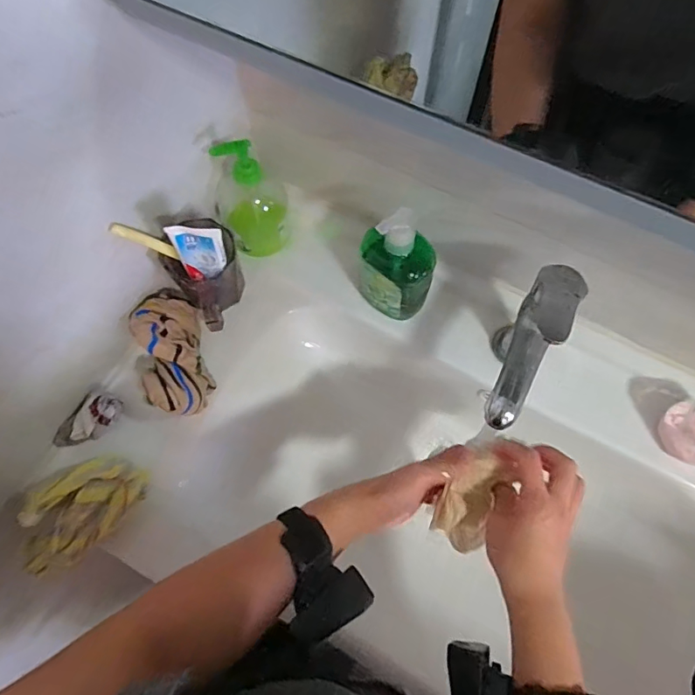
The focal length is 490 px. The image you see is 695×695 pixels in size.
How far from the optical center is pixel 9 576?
576mm

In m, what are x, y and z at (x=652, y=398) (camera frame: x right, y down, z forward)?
(0.356, 0.058, 0.566)

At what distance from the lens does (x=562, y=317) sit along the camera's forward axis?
408 mm

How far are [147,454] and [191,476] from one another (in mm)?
54

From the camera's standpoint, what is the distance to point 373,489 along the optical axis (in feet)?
1.465

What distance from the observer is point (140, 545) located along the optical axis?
1.740 ft

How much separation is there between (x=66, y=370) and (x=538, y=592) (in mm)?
481

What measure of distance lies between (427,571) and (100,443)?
41.9 centimetres

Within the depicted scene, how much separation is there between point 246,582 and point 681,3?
2.078ft

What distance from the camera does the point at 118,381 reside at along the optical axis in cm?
57.7

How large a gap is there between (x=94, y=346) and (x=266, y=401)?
0.666 feet

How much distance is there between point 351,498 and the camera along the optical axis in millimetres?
444

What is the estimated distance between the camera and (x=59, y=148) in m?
0.371

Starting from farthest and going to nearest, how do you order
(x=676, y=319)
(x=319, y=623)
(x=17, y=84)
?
(x=676, y=319) → (x=319, y=623) → (x=17, y=84)

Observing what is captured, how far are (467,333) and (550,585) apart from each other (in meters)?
0.283

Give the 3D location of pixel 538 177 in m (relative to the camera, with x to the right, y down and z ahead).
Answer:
(0.215, -0.191, 0.534)

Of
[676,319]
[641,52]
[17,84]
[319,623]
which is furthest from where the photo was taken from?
[676,319]

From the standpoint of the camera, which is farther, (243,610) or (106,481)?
(106,481)

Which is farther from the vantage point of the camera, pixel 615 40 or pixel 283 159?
pixel 283 159

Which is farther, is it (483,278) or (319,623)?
(483,278)

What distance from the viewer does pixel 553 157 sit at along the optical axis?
55.6 centimetres

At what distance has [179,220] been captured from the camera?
54.3 centimetres

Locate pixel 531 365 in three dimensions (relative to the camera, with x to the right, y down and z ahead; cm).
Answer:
(17.3, 1.7, 45.7)
